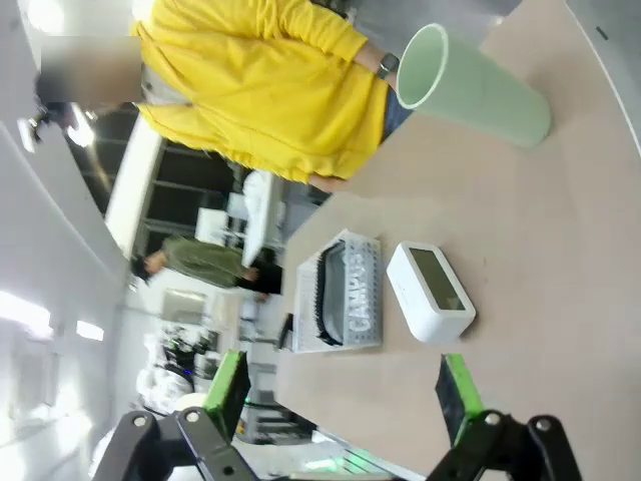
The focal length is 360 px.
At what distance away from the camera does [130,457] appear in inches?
2.92

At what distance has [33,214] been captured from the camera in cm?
225.7

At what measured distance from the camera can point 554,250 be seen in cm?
31.0

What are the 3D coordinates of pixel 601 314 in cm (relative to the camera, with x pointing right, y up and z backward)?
(24.6, -5.7, -24.8)

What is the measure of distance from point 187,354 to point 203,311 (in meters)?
5.337

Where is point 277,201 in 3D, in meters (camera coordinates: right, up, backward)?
(-0.253, 0.272, -2.085)

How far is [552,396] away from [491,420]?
26.9cm

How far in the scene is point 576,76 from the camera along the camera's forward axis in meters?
0.283

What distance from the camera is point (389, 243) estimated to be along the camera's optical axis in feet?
2.087

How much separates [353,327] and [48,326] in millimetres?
3345

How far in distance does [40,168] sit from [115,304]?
3.301 metres

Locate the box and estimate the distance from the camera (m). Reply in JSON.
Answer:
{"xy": [360, 293], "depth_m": 0.614}

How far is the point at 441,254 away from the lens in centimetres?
48.1

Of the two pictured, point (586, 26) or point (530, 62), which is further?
point (530, 62)

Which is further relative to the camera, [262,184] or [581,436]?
[262,184]

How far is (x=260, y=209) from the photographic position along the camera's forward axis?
215.4cm

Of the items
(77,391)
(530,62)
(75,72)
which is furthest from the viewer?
(77,391)

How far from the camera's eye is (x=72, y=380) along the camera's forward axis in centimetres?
317.1
